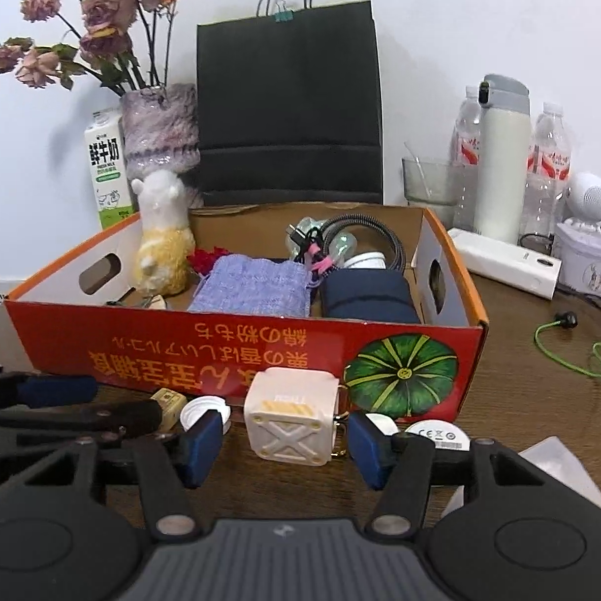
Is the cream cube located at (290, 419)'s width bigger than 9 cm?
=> No.
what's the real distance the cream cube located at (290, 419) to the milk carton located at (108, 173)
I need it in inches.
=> ~22.3 in.
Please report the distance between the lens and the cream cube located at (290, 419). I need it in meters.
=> ~0.165 m.
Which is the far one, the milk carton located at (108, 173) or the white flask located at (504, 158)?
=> The milk carton.
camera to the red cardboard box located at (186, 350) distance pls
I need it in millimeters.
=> ~199 mm.
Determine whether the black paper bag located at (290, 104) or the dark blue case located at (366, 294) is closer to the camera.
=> The dark blue case.
